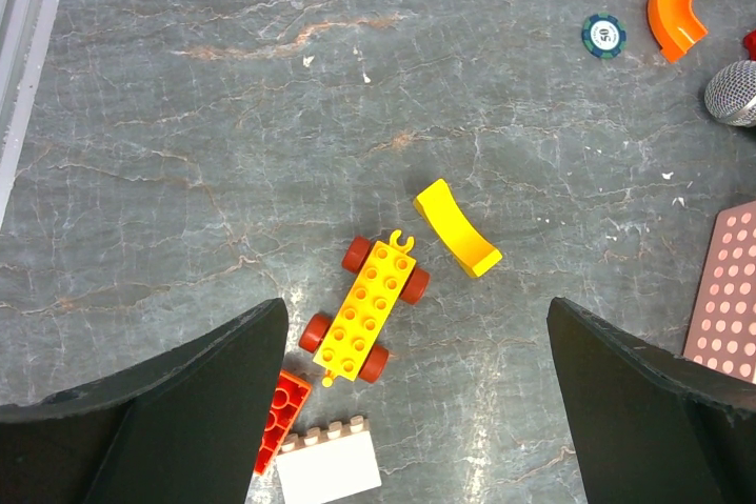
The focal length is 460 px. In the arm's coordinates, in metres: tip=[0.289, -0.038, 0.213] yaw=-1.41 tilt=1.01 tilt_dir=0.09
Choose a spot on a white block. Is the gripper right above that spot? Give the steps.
White block: at (327, 467)
Where the gripper would land: (388, 310)
Gap right in the picture ~ -0.039 m
Gap up in the picture ~ -0.104 m
Picture right, in the arm's axes = (cos(yaw), sin(yaw)) = (cos(-1.41), sin(-1.41)) = (0.160, -0.987)
Picture up, in the arm's axes = (-sin(yaw), cos(yaw)) = (0.987, 0.160)
Move = gap right * picture right + gap up * picture up = -0.039 * (0.160, -0.987) + (-0.104) * (0.987, 0.160) = (-0.109, 0.022) m
Target = tip + move = (0.289, -0.038) + (-0.109, 0.022) = (0.180, -0.016) m
Distance to move = sqrt((-0.109)**2 + 0.022**2) = 0.111 m
Lined up (within 0.02 m)? 0.111 >= 0.02, so no
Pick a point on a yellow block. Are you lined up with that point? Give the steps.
Yellow block: at (476, 254)
Where the gripper would land: (388, 310)
Gap right in the picture ~ 0.066 m
Gap up in the picture ~ 0.042 m
Picture right, in the arm's axes = (cos(yaw), sin(yaw)) = (cos(-1.41), sin(-1.41)) = (0.160, -0.987)
Picture up, in the arm's axes = (-sin(yaw), cos(yaw)) = (0.987, 0.160)
Move = gap right * picture right + gap up * picture up = 0.066 * (0.160, -0.987) + 0.042 * (0.987, 0.160) = (0.052, -0.058) m
Target = tip + move = (0.289, -0.038) + (0.052, -0.058) = (0.341, -0.096) m
Distance to move = sqrt(0.052**2 + (-0.058)**2) = 0.078 m
Lined up (within 0.02 m)? 0.078 >= 0.02, so no
